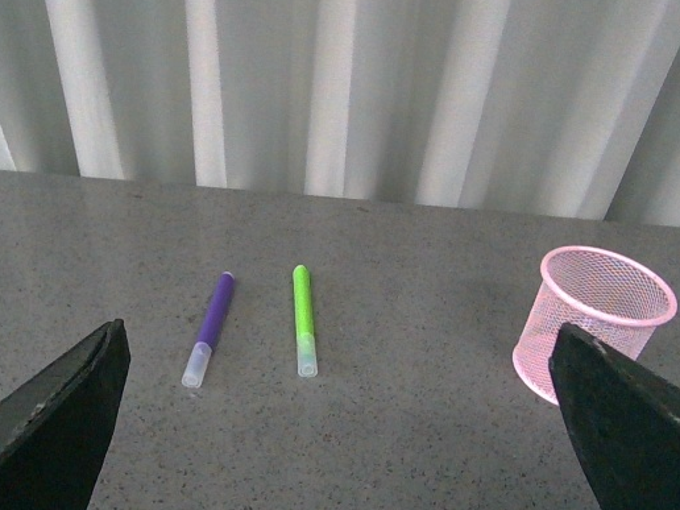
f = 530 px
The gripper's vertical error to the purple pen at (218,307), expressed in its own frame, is 23 cm down.
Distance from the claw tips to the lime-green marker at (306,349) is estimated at 34 cm.
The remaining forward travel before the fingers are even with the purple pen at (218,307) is 30 cm.
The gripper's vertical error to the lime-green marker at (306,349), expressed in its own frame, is 23 cm down.
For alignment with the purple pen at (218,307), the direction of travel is left.
